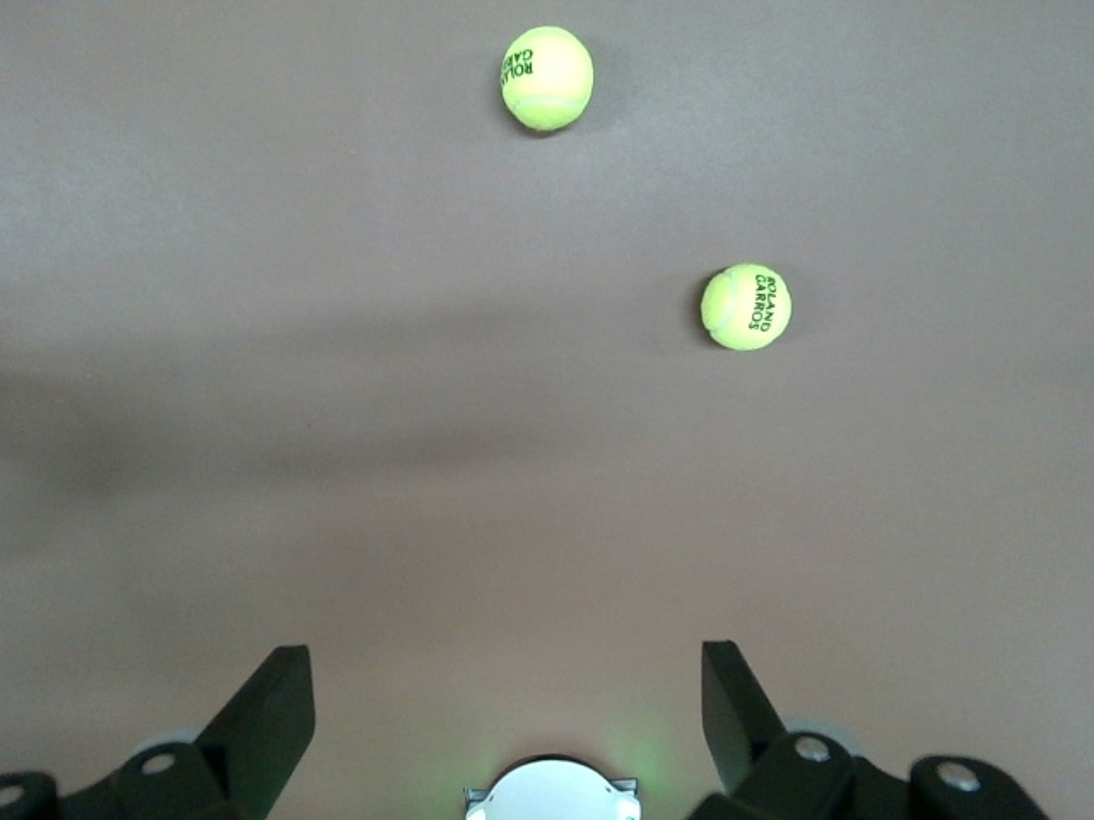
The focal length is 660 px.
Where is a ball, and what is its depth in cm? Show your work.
Position in the image: (549, 64)
Endpoints: (501, 78), (592, 78)
Span in pixels = 592 - 501 = 91 px
True span ≈ 6.4 cm
Distance from the camera = focal length * true span / span in pixels = 660 * 6.4 / 91 = 46.4 cm
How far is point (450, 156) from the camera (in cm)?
52.8
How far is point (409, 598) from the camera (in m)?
0.647
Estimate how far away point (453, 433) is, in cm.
59.6
